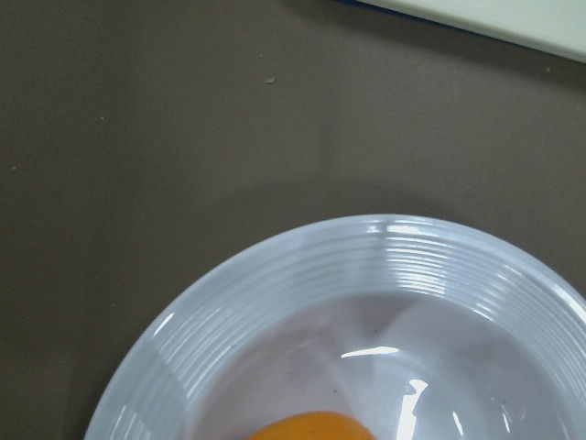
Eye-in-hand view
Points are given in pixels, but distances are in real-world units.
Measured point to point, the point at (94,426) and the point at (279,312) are seven centimetres apart.
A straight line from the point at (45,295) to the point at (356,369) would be thirteen centimetres long.
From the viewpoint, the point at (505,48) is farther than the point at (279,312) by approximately four centimetres.
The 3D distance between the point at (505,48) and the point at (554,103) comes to three centimetres.
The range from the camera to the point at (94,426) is fourteen centimetres.
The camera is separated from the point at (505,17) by nineteen centimetres.
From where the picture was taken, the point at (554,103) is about twenty centimetres away.
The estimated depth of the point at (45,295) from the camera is seventeen centimetres.
